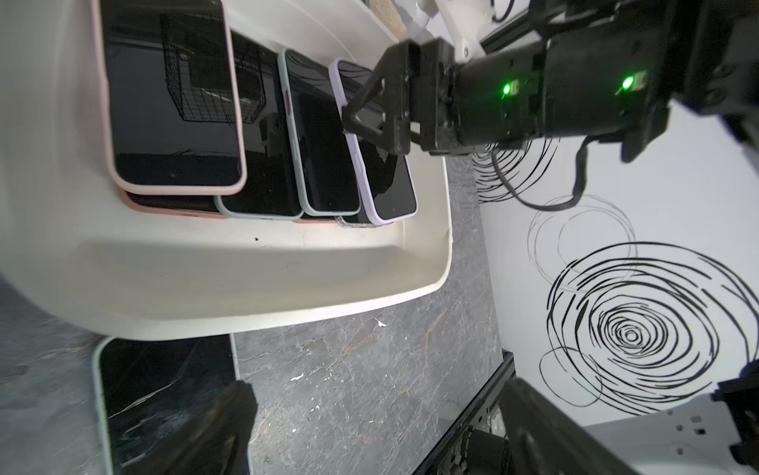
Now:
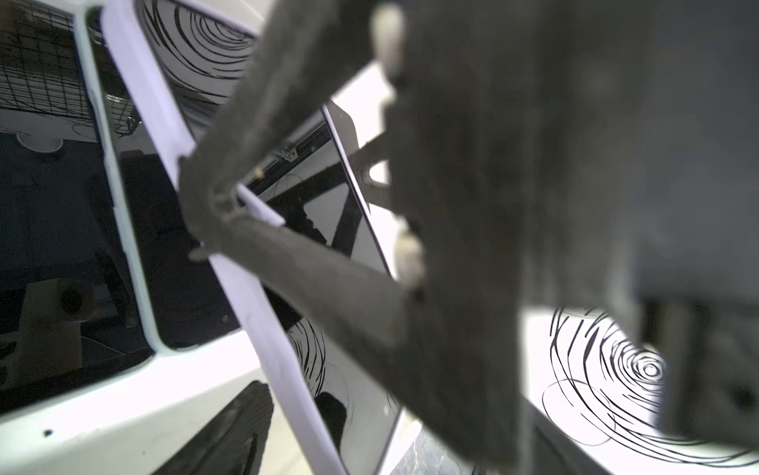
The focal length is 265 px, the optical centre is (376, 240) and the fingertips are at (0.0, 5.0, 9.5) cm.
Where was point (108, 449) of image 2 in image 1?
[278, 258]
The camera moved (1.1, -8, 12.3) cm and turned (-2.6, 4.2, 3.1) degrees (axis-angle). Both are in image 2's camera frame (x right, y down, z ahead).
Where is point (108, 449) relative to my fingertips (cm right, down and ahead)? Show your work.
In image 1: (278, 258)
Lens distortion: small
With the camera's turn undone = (278, 258) rotated by (2.6, -4.2, -3.1) degrees = (256, 252)
Disparity in y = 252 - 449 = -197 px
Pixels from centre = 252 - 240 = 12 px
Depth = (focal length * move down - pixels from centre * move ahead) / disparity = (265 * (-8) - 12 * 12.3) / (-197) = (-2120 - 147.6) / (-197) = -2267.6 / (-197) = 11.5 cm
Right of the camera: about -11.7 cm
Down from the camera: about 8.5 cm
Offset = (right, down, depth) - fingertips = (-11.7, 8.5, 11.5) - (0.0, 5.0, 9.5) = (-11.7, 3.5, 2.0) cm
Between the fingers? no
